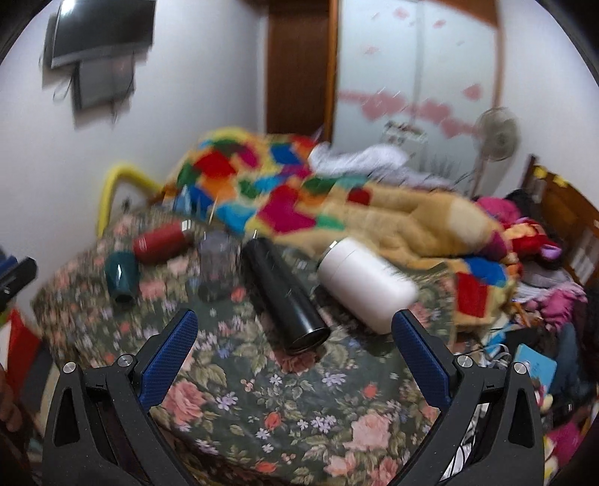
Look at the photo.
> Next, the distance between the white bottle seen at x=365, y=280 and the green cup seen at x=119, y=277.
Straight line: 37.3 centimetres.
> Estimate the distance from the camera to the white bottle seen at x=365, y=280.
I'd say 27.6 centimetres.
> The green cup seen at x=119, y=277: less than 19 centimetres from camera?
No
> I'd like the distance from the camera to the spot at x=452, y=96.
The camera is 126.6 centimetres from the spot at x=452, y=96.
